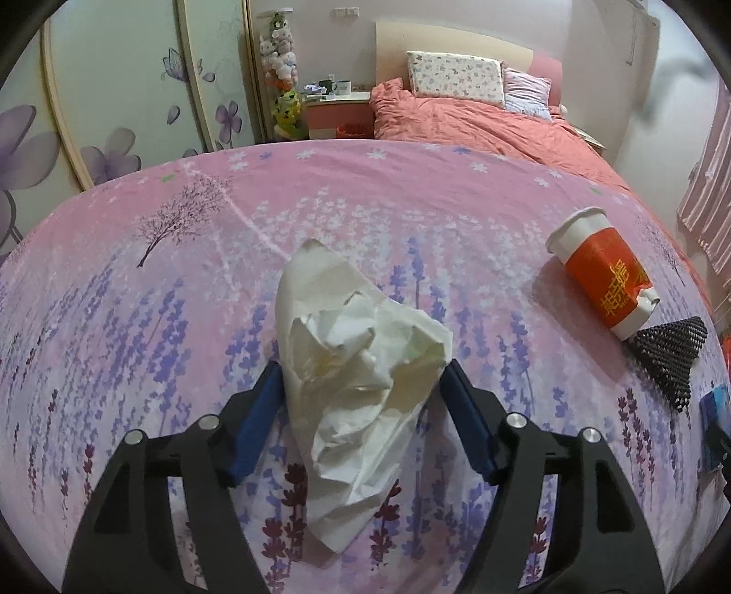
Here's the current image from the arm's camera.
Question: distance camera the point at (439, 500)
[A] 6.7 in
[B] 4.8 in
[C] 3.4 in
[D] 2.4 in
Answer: C

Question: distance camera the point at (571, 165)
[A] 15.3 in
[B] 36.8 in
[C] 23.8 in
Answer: B

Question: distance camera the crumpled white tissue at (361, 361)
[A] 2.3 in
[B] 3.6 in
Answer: B

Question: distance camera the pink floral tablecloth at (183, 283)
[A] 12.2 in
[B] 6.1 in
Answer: B

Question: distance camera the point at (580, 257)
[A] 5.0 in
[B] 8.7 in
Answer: A

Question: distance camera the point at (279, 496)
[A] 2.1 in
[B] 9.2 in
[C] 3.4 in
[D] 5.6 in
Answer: C

